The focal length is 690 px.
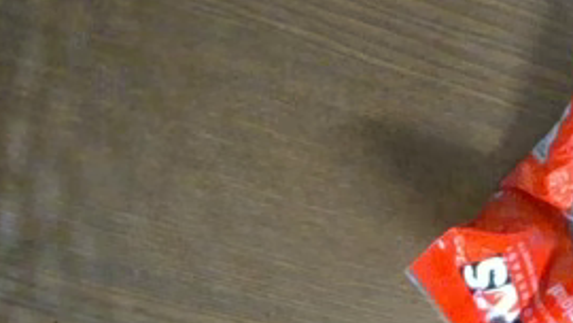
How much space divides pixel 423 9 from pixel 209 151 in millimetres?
124

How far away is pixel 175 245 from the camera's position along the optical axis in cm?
35.3

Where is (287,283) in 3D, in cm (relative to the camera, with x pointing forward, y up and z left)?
(34.5, -6.1, -0.1)

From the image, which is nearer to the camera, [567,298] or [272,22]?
[567,298]

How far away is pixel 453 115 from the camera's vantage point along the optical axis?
332 mm

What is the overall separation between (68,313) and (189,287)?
63 mm

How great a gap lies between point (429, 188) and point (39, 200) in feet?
0.631

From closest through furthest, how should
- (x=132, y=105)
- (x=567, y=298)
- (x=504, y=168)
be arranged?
(x=567, y=298)
(x=504, y=168)
(x=132, y=105)

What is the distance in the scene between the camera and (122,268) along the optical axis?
35.7 centimetres

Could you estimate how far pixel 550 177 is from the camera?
0.302 m

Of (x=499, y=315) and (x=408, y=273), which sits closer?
(x=499, y=315)

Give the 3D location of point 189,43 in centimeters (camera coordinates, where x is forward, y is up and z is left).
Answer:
(34.9, 5.5, 4.4)

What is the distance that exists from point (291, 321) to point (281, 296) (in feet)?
0.046

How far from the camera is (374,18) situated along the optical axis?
0.336m

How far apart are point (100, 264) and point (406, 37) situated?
0.615 feet

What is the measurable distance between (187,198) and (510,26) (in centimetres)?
17.7

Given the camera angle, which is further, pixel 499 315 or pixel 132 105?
pixel 132 105

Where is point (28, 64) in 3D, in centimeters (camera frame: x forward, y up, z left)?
(36.0, 4.4, 12.1)

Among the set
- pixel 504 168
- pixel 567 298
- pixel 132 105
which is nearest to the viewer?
pixel 567 298

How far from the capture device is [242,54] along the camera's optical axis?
0.346 m

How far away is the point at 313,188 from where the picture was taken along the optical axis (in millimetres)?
342

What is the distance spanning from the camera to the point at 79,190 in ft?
1.177

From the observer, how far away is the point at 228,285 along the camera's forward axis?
350 mm
